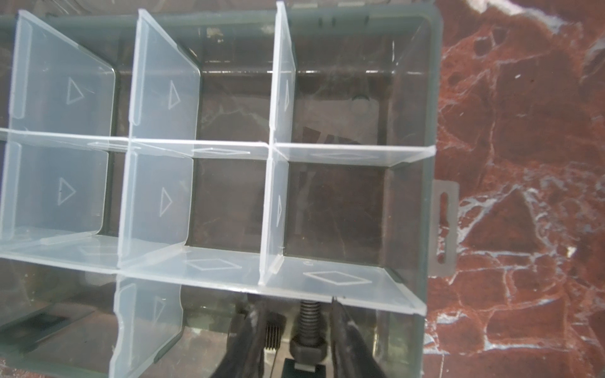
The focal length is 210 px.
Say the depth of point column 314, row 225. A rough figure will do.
Approximately 6 inches
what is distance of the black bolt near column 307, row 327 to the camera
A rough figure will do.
Approximately 5 inches
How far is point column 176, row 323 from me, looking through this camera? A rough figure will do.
Approximately 6 inches
